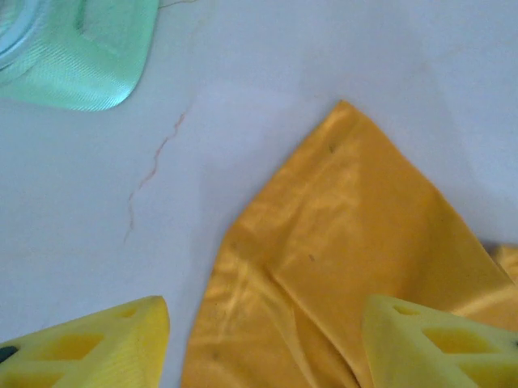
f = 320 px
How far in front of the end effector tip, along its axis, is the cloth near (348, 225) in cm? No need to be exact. 9 centimeters
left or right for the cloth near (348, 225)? right
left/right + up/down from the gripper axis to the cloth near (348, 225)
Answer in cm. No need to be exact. right 5 centimeters, down 3 centimeters
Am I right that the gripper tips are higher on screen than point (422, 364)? yes
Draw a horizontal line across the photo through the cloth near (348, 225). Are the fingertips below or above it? below
